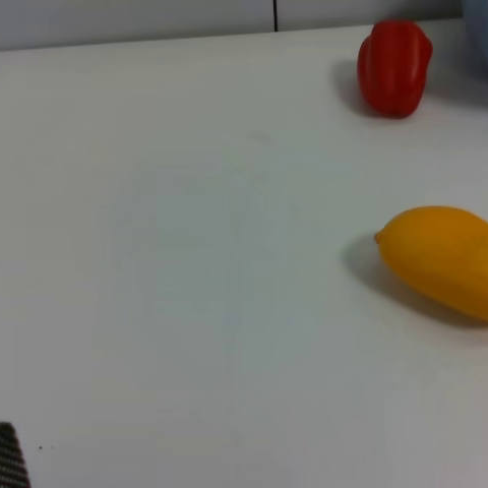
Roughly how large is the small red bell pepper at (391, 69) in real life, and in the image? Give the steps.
True size ≈ 8.3 cm
Edge pixels: (382, 114), (402, 21)
Apparent size = √((402 - 382)² + (114 - 21)²) = 95 px
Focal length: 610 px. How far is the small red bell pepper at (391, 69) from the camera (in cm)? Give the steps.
Distance = focal length × true size / apparent size = 610 × 8.3 / 95 = 53.3 cm
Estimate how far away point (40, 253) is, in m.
0.453
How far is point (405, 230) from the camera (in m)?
0.391
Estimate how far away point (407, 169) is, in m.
0.520
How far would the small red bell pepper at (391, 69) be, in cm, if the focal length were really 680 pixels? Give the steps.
Distance = focal length × true size / apparent size = 680 × 8.3 / 95 = 59.4 cm
